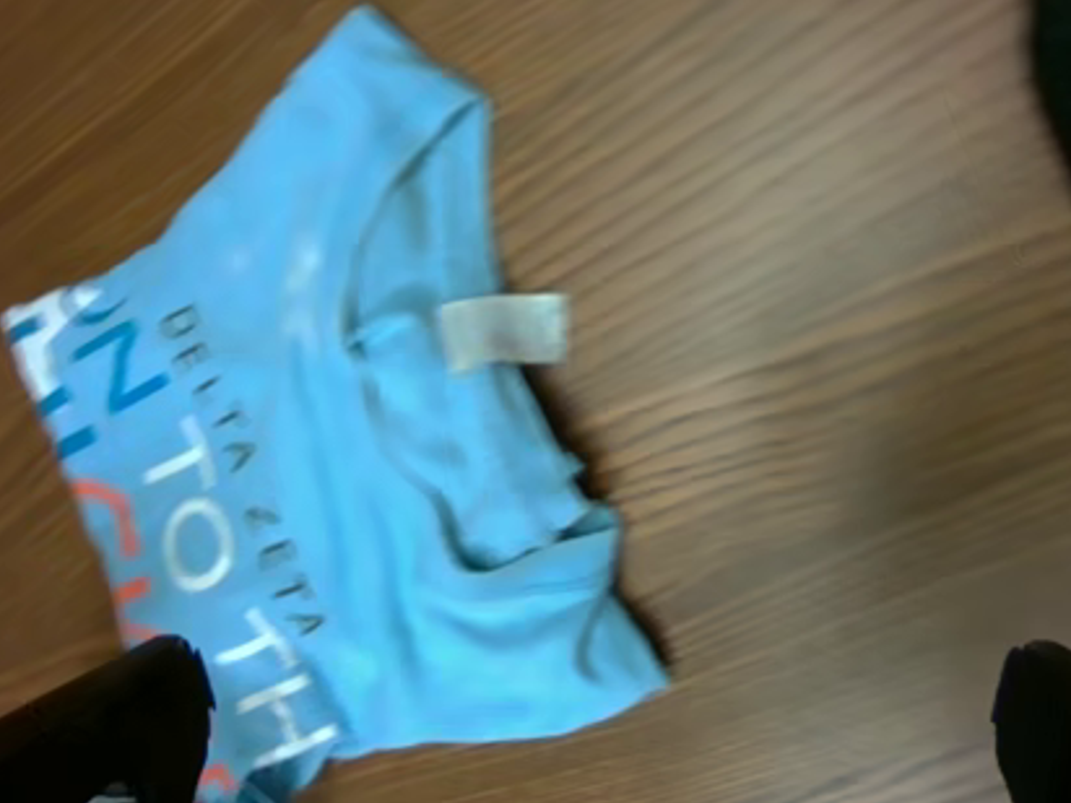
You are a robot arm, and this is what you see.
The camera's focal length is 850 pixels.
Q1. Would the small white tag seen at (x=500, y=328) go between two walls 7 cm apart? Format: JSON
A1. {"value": true}

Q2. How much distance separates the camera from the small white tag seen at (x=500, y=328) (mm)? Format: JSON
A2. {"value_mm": 320}

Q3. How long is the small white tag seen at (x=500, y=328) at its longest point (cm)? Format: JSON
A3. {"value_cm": 4.9}

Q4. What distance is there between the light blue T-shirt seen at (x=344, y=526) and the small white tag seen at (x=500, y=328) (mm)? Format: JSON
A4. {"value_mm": 99}

